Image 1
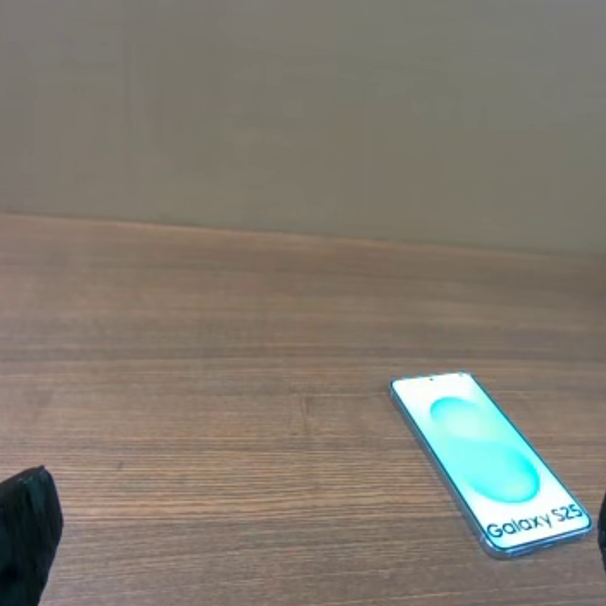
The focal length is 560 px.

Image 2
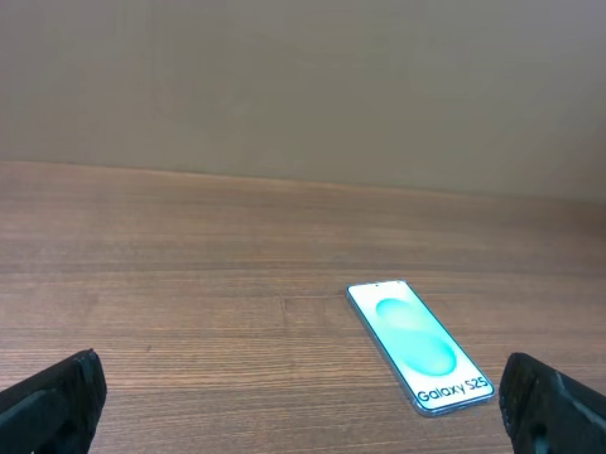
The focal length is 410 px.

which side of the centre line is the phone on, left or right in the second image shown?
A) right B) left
A

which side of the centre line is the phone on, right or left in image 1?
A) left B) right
B

